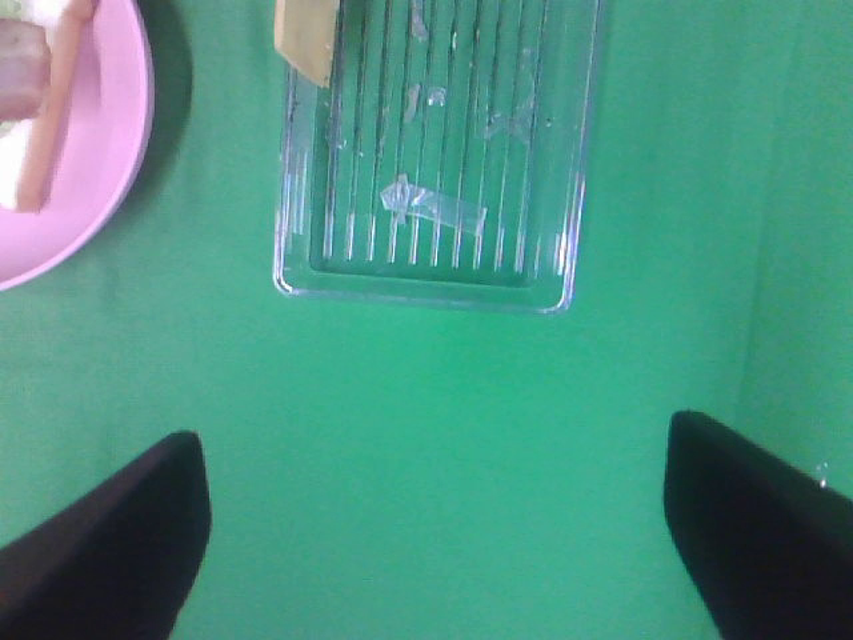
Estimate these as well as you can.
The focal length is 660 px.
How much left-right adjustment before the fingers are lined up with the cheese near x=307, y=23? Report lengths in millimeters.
48 millimeters to the left
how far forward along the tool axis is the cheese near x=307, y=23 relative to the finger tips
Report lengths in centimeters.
~22 centimeters
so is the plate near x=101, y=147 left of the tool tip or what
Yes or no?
Yes
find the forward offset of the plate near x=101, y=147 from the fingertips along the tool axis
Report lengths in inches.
~9 inches
